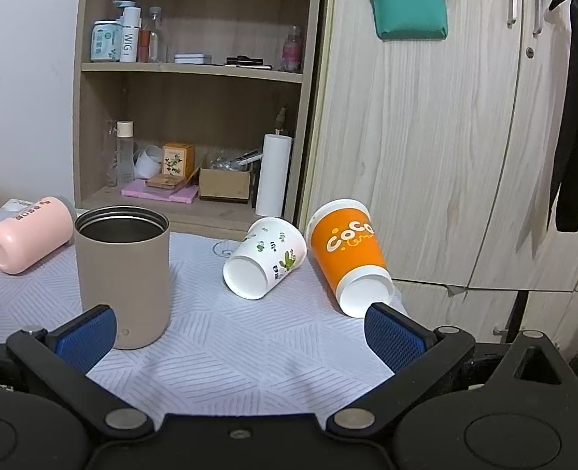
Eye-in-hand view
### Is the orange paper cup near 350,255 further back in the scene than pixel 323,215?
no

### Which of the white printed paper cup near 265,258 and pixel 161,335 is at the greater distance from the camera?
the white printed paper cup near 265,258

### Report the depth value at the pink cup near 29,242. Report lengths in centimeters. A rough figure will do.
35 cm

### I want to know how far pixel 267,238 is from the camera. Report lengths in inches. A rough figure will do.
16 in

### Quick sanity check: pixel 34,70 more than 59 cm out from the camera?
yes

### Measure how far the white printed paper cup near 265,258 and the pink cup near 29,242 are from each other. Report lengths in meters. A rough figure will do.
0.26 m

